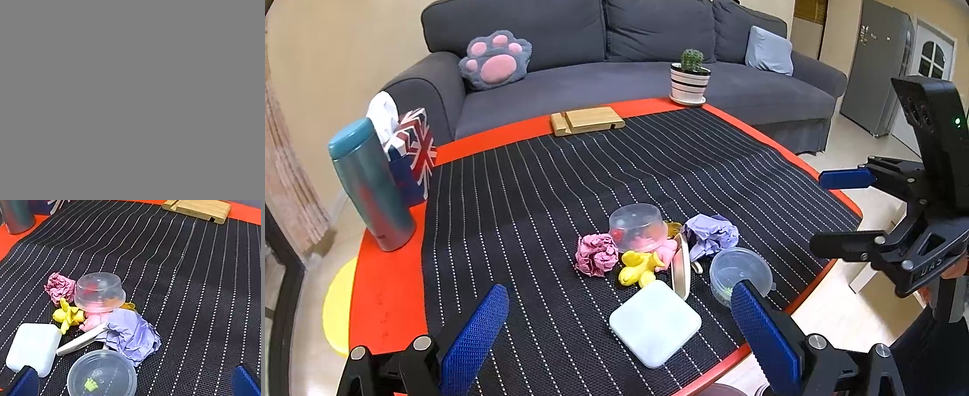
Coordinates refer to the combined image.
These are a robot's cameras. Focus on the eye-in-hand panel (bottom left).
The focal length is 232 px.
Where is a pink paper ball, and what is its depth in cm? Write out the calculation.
Position in the image: (59, 287)
Edge pixels: (54, 303), (66, 277)
Apparent span = √((66 - 54)² + (303 - 277)²) = 29 px
Actual span ≈ 3.3 cm
Depth = focal length · actual span / apparent span = 232 · 3.3 / 29 = 26.4 cm
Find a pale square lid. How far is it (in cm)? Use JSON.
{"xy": [34, 347], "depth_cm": 21.7}
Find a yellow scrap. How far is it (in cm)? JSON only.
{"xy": [68, 316], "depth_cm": 23.3}
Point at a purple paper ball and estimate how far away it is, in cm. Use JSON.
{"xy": [132, 335], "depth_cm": 20.0}
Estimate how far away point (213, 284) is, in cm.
28.6
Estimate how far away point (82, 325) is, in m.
0.248
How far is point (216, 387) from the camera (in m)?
0.199
